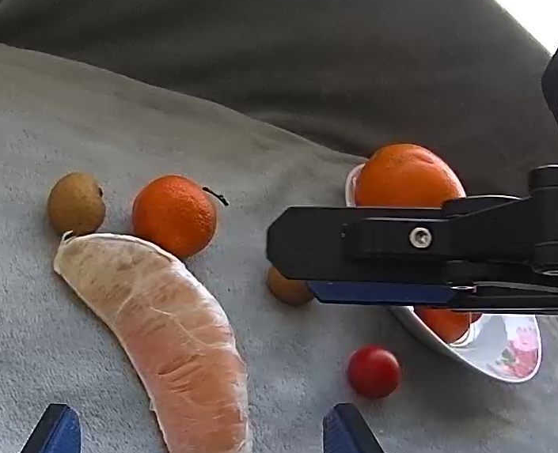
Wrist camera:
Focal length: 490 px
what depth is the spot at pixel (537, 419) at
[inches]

11.5

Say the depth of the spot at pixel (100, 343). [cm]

16.2

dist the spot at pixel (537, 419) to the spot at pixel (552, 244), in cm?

28.3

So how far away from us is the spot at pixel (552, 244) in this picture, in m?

0.080

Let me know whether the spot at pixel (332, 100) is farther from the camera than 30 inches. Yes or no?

no

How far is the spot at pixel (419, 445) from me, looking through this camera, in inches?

8.3

